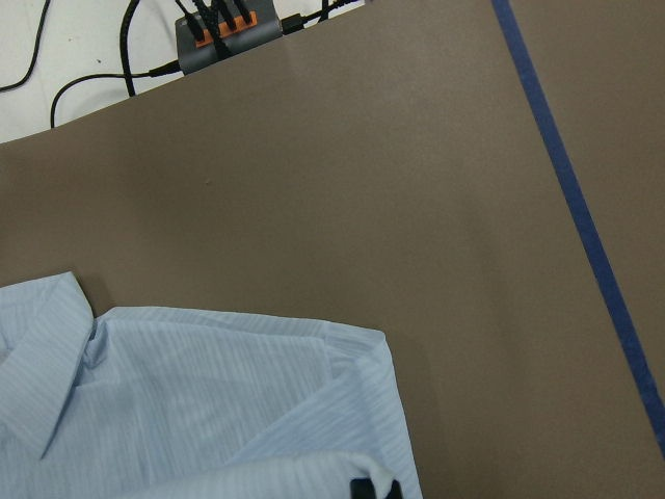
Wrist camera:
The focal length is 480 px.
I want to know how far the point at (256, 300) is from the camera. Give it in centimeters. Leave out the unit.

30.9

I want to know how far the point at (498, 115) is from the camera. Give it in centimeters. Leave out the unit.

29.9

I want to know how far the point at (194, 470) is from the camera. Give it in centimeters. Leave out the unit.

30.1

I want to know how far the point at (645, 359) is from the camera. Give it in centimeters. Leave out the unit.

26.9

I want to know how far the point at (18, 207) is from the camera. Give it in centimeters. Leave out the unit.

34.5

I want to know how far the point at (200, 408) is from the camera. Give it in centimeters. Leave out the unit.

30.5

